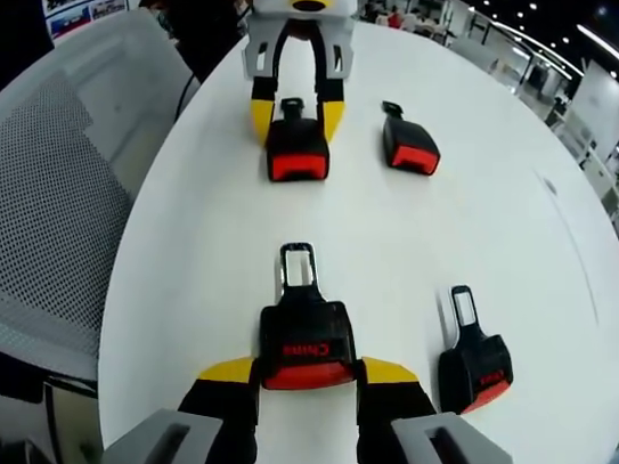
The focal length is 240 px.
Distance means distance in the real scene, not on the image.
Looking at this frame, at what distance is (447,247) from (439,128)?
0.21 meters

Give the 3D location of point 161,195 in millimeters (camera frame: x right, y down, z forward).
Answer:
(-136, -35, 191)

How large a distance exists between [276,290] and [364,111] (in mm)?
262

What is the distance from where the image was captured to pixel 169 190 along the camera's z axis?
19.5 centimetres

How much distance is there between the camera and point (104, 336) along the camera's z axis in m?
0.12

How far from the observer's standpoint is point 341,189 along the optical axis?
0.674ft

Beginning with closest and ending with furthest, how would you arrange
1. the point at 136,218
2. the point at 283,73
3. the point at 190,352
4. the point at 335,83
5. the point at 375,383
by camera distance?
the point at 375,383, the point at 190,352, the point at 136,218, the point at 335,83, the point at 283,73

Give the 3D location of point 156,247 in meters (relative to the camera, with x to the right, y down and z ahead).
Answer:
(-0.120, 0.011, 0.163)

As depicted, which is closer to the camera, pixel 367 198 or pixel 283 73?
pixel 367 198

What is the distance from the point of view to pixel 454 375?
0.359 feet

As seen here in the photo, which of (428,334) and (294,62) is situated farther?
(294,62)

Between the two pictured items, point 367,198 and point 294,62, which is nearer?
point 367,198

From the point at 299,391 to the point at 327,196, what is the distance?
14.8 cm

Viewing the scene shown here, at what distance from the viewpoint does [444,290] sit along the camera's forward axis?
0.16 metres

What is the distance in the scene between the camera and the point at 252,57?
0.555 ft

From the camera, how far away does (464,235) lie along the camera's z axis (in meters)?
0.19

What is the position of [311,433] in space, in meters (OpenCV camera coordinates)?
(0.003, 0.118, 0.105)

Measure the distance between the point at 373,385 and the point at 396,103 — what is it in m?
0.37

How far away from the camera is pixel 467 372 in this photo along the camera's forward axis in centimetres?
10.2

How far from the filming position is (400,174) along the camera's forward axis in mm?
224

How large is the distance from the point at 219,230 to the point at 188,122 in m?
0.18

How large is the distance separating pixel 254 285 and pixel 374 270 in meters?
0.08

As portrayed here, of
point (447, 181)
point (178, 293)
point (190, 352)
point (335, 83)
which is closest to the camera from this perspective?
point (190, 352)
